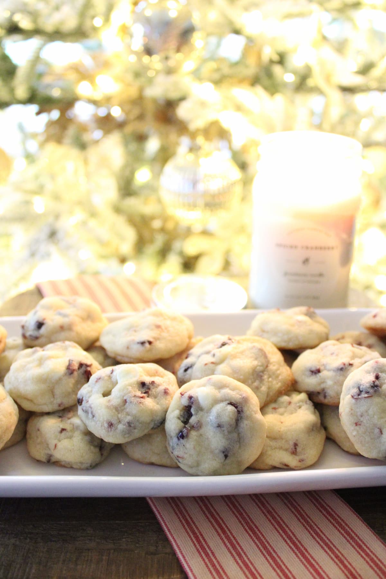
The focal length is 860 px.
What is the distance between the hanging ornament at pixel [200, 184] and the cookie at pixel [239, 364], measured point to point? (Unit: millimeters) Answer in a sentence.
The Euclidean distance from the hanging ornament at pixel [200, 184] to the cookie at pixel [239, 364] measures 427 millimetres.
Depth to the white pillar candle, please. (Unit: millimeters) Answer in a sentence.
The white pillar candle appears at a camera distance of 641 millimetres.
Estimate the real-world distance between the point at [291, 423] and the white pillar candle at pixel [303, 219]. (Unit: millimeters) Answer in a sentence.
A string stretched from the point at [291, 423] to the white pillar candle at pixel [303, 219] would measure 196 millimetres.
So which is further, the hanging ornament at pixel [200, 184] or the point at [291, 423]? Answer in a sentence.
Of the hanging ornament at pixel [200, 184] and the point at [291, 423], the more distant from the viewpoint is the hanging ornament at pixel [200, 184].
